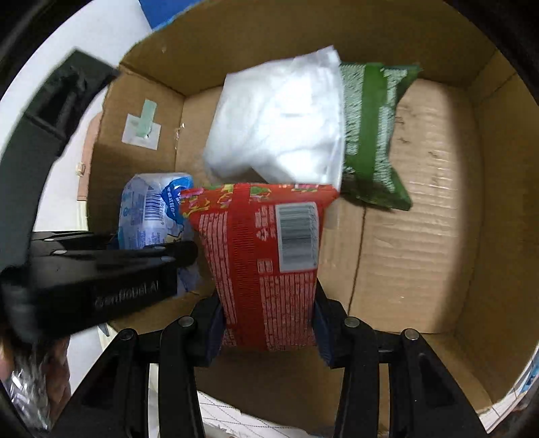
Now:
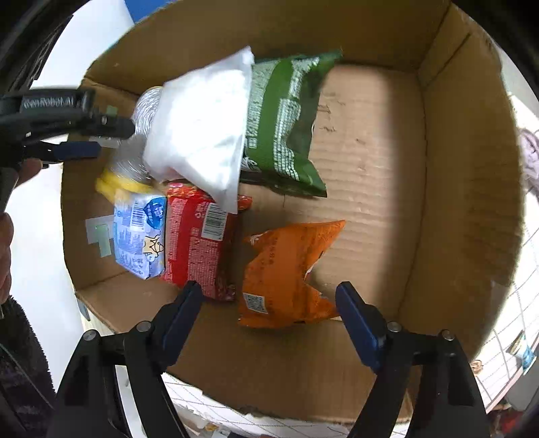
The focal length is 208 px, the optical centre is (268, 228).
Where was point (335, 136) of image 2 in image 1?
[410, 148]
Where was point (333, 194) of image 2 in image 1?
[411, 206]
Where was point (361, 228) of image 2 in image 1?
[435, 240]
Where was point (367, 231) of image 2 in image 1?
[439, 243]
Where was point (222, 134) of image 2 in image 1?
[321, 135]
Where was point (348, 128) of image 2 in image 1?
[421, 141]
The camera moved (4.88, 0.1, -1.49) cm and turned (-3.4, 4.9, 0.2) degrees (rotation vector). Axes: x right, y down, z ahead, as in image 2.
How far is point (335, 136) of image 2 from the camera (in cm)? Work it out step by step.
Same point in image 1: (410, 148)
Lens distortion: too large to triangulate
Estimated depth: about 14.7 cm
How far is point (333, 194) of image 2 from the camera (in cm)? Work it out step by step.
Same point in image 1: (411, 206)
Lens distortion: too large to triangulate
Estimated depth: about 15.6 cm
